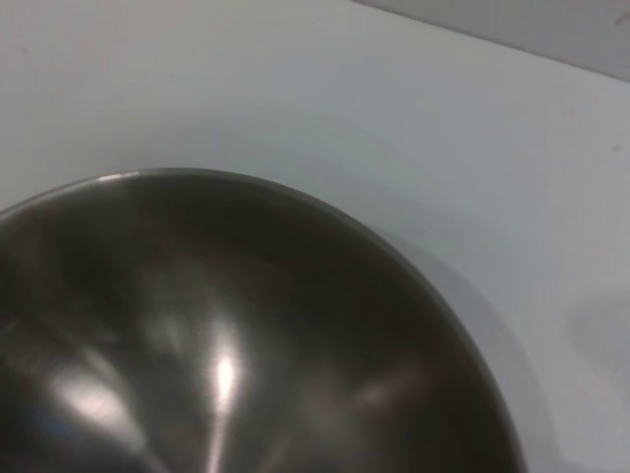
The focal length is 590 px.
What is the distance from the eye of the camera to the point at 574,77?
11.08 inches

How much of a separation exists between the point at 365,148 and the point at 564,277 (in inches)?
4.00

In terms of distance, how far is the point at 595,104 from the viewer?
27.4 centimetres

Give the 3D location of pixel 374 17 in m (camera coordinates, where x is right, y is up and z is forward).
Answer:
(0.027, 0.112, 0.306)

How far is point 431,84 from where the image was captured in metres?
0.29

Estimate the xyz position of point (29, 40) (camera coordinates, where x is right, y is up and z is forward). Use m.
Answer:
(-0.160, 0.108, 0.328)

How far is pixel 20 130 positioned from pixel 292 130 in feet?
0.46

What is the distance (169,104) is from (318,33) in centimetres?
8.3

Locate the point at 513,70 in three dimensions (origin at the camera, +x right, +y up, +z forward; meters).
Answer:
(0.091, 0.080, 0.287)

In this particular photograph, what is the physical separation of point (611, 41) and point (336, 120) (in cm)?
12.6

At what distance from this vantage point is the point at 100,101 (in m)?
0.30

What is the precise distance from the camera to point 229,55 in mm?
306

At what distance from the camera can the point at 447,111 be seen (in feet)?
0.92

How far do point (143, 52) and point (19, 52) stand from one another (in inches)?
2.84

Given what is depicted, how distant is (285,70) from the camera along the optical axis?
0.979ft

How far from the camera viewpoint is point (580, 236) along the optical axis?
249 millimetres

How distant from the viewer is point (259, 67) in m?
0.30
